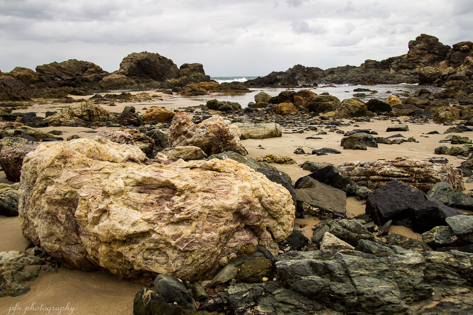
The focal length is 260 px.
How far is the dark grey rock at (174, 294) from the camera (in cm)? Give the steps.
Opposite edges: (155, 278), (196, 308)
Actual size ~ 35.0 cm
Apparent size = sqrt((196 - 155)**2 + (308 - 278)**2) = 51 px
Depth = focal length * actual size / apparent size = 260 * 35.0 / 51 = 178.4 cm
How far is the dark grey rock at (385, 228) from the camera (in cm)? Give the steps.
Opposite edges: (391, 220), (376, 235)
Actual size ~ 24.9 cm
Apparent size = sqrt((391 - 376)**2 + (235 - 220)**2) = 21 px
Depth = focal length * actual size / apparent size = 260 * 24.9 / 21 = 308.3 cm
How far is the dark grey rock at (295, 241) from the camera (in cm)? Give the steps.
Opposite edges: (280, 248), (299, 230)
Actual size ~ 27.2 cm
Apparent size = sqrt((299 - 280)**2 + (248 - 230)**2) = 26 px
Depth = focal length * actual size / apparent size = 260 * 27.2 / 26 = 272.0 cm
